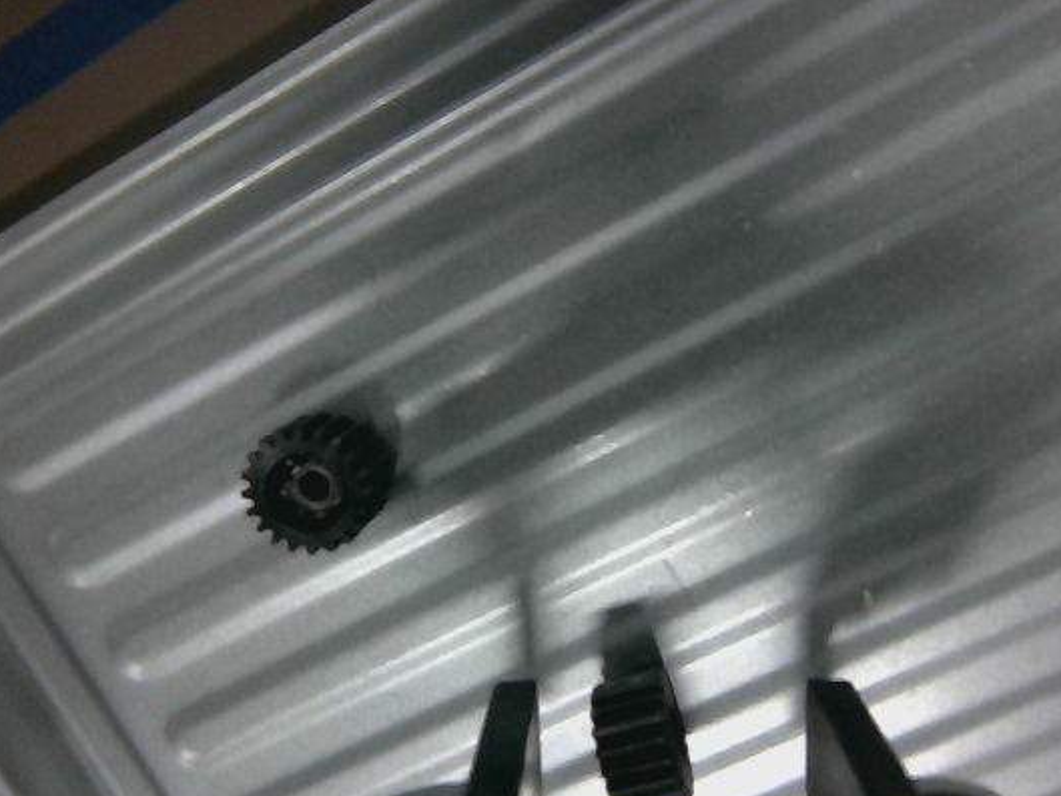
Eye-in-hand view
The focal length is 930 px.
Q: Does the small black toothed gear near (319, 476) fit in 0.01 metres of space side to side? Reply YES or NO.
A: NO
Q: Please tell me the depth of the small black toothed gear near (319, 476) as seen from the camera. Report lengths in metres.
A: ~0.15 metres
